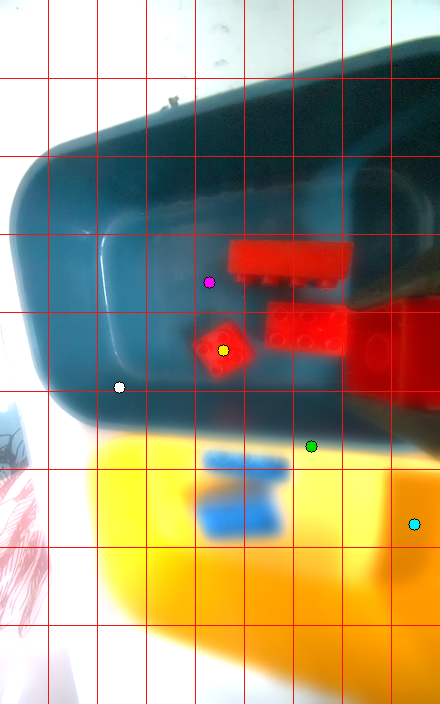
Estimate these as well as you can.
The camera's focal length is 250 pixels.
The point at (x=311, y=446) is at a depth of 12.5 cm.
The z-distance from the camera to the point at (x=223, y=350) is 17.5 cm.
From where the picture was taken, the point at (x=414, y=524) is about 18.1 cm away.
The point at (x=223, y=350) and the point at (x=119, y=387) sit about 8.3 cm from each other.
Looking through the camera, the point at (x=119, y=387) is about 19.4 cm away.
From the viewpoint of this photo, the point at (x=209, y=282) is 18.7 cm away.
